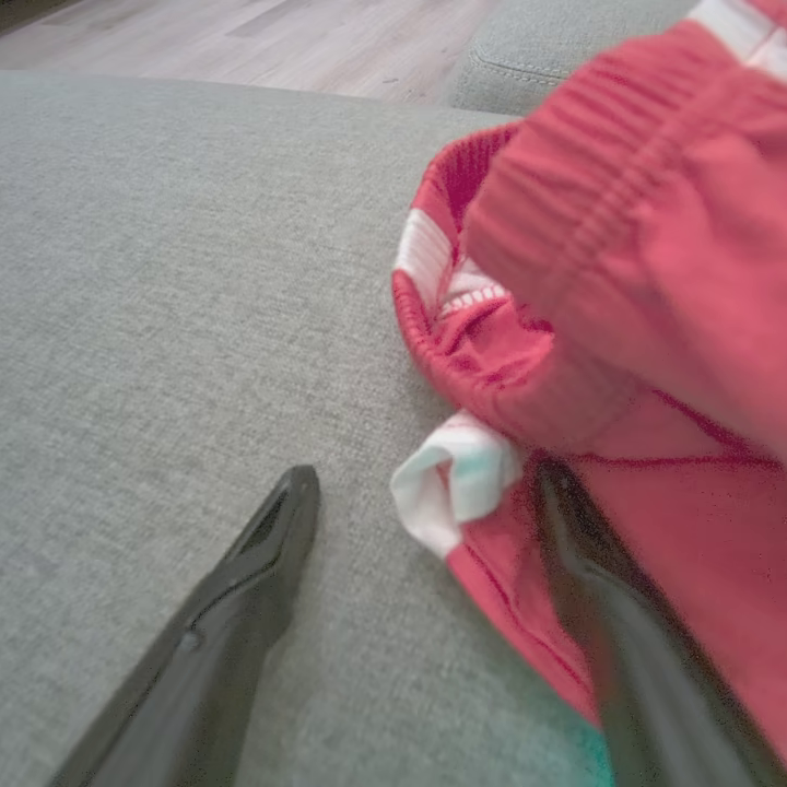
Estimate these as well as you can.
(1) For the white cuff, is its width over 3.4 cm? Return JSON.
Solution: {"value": false}
